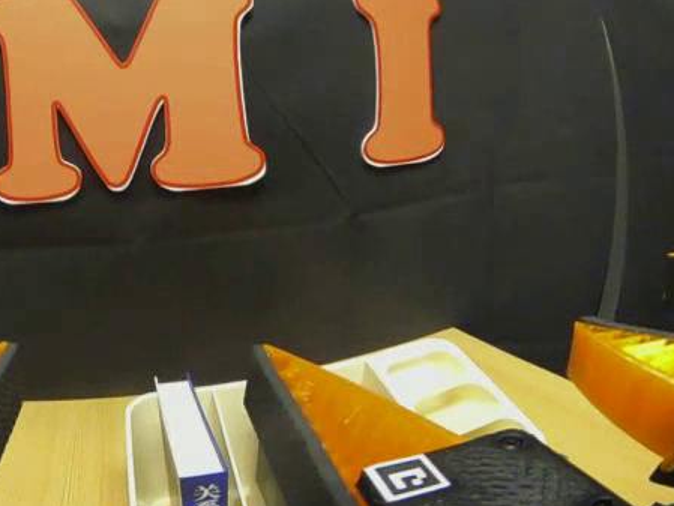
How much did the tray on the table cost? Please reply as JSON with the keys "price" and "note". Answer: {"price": null, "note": "The photo can't show what the tray cost."}
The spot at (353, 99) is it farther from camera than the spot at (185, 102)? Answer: Yep.
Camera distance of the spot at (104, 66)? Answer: About 51.5 cm.
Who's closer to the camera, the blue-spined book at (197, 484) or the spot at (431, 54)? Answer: It's the blue-spined book at (197, 484).
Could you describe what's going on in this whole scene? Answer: A light wooden table holds a pale divided tray with a book standing in one of its compartments, and black and orange gripper parts reach into view. Behind the table hangs a dark cloth decorated with large orange letters.
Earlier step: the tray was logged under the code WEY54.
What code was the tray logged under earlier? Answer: The tray was logged under the code WEY54.
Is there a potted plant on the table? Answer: No, there isn't.
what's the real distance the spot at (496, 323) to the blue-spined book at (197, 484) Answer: Close to 82.2 cm.
